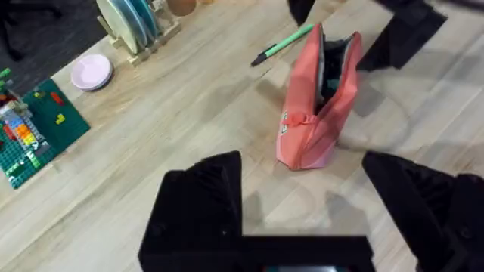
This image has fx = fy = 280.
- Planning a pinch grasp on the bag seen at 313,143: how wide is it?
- Around 3.8 inches across.
